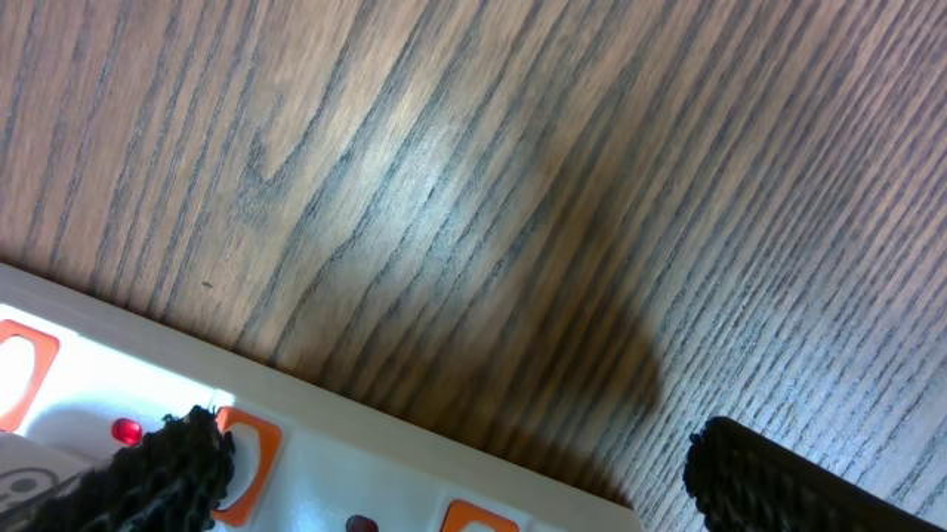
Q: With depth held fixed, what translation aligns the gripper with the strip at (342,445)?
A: 2.7 cm left, then 0.7 cm down.
